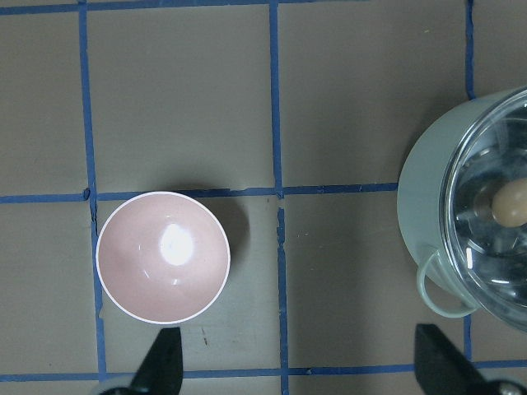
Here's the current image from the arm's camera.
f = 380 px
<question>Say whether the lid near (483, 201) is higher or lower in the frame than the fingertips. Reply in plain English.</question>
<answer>The lid near (483, 201) is higher in the frame.</answer>
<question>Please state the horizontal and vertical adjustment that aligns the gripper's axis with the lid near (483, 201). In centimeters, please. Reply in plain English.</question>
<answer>The sideways and vertical offset from the gripper's axis to the lid near (483, 201) is 22.5 centimeters right and 2.8 centimeters up.</answer>
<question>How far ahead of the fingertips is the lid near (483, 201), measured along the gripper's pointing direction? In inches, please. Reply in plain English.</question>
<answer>Along the gripper's pointing direction, the lid near (483, 201) lies ahead of the fingertips by 10.1 inches.</answer>
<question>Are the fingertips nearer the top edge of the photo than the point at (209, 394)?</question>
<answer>Yes.</answer>
